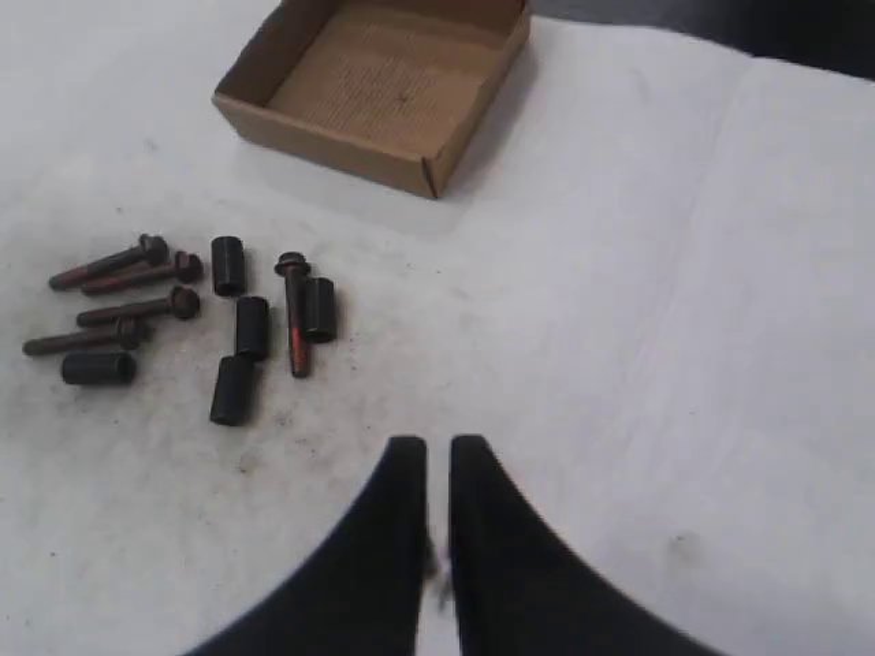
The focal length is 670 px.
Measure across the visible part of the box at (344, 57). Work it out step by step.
Real span ~ 16.9 cm
Edge pixels: (258, 30), (490, 104)
Span in the image = sqrt((490 - 258)**2 + (104 - 30)**2) = 244 px
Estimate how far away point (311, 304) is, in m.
0.366
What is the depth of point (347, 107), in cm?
45.2
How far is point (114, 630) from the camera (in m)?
0.319
